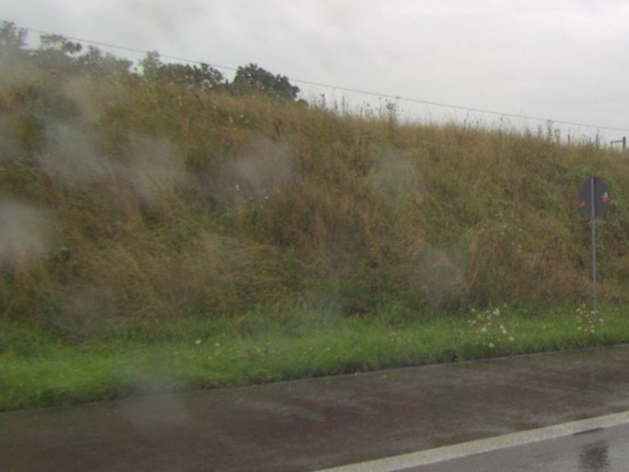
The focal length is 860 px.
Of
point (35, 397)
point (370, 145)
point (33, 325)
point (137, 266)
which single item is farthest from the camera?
point (370, 145)

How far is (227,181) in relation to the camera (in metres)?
15.5

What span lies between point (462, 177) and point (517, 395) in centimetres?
498

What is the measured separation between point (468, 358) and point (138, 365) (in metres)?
4.13

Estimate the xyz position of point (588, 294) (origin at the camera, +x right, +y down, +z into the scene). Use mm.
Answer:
(5738, 1185, 17394)

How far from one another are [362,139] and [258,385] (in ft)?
34.1

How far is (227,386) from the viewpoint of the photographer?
30.0 feet

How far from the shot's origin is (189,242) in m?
13.9

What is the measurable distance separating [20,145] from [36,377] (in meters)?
6.18

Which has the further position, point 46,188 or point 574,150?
point 574,150

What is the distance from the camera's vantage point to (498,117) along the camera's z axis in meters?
22.9

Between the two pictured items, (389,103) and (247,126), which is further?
(389,103)

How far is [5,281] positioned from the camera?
1168 cm

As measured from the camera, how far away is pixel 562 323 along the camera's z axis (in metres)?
13.3

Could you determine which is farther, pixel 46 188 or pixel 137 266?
pixel 46 188

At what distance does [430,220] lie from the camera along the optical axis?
57.3ft

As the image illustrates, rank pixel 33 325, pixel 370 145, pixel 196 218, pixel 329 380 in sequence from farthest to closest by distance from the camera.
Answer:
pixel 370 145 > pixel 196 218 > pixel 33 325 > pixel 329 380

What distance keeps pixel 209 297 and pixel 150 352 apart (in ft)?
8.23

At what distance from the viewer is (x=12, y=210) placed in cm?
1276

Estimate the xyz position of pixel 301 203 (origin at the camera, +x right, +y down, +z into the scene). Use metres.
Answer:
(-0.20, -0.58, 15.92)

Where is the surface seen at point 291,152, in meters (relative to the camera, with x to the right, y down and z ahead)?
(-0.42, -1.62, 17.52)

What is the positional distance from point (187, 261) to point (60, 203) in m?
2.12

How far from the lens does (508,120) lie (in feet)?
76.6
